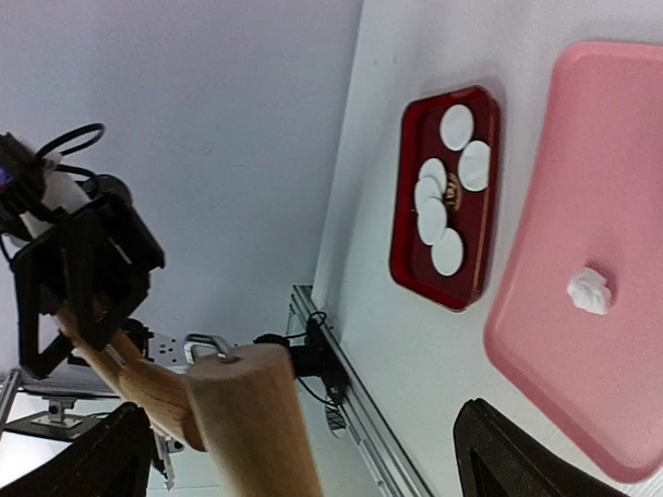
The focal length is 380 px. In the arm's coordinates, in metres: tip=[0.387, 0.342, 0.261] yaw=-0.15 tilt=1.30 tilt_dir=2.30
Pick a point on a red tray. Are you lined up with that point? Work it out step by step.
Red tray: pixel (470, 208)
Going straight down, the gripper lands at: (652, 331)
Error right in the image ≈ -0.189 m
Error up in the image ≈ 0.135 m
Image right, in the arm's axes = (cos(yaw), sin(yaw)) = (cos(-0.15), sin(-0.15)) = (0.989, -0.149)
Image up, in the arm's axes = (-sin(yaw), cos(yaw)) = (0.149, 0.989)
Move = error right × image right + error up × image up = -0.189 × (0.989, -0.149) + 0.135 × (0.149, 0.989) = (-0.167, 0.162) m
Goal = tip + move = (0.387, 0.342) + (-0.167, 0.162) = (0.220, 0.504) m
Distance to move = √((-0.167)² + 0.162²) = 0.233 m
Lined up (within 0.02 m)? 0.233 ≥ 0.02, so no
